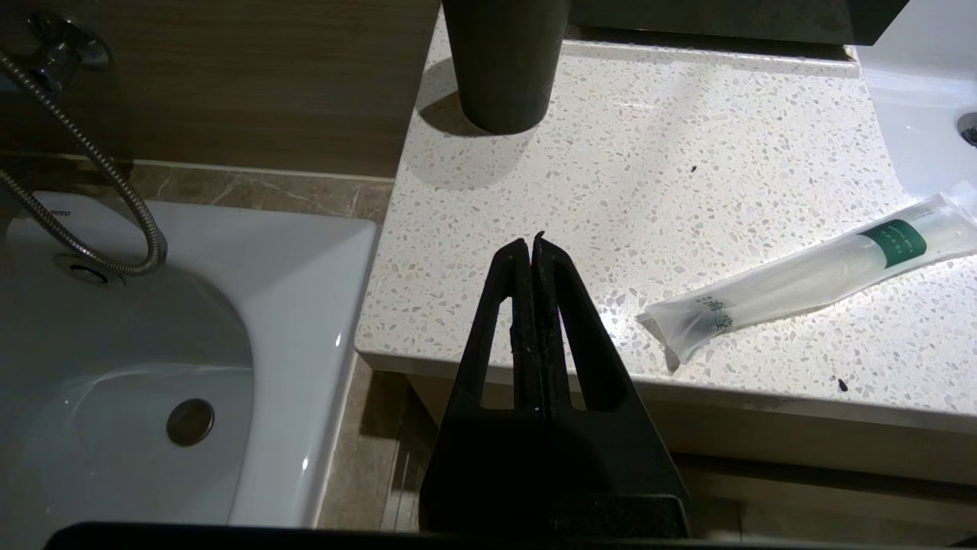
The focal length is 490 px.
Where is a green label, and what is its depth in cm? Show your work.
Pixel: (901, 241)
Edges: (886, 221), (901, 261)
Apparent size = sqrt((901 - 886)**2 + (261 - 221)**2) = 43 px
Actual size ~ 2.5 cm
Depth = focal length * actual size / apparent size = 490 * 2.5 / 43 = 28.5 cm
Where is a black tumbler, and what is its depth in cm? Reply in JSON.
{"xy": [504, 31], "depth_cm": 26.0}
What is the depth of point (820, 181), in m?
0.311
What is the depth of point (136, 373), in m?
0.938
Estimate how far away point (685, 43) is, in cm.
37.1
